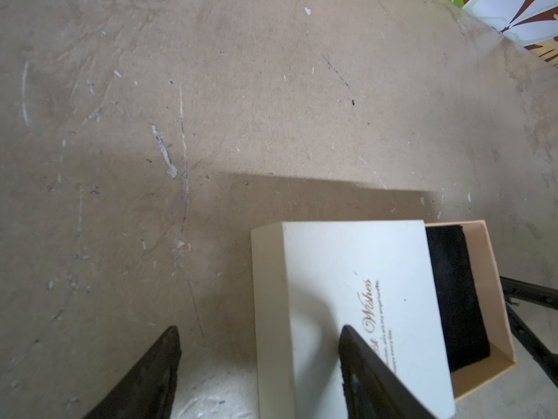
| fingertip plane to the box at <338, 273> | 1.7 cm |
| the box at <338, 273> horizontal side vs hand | right |
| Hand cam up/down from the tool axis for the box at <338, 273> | up |
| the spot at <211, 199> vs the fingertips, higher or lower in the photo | higher |
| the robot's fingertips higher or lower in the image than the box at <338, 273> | lower |
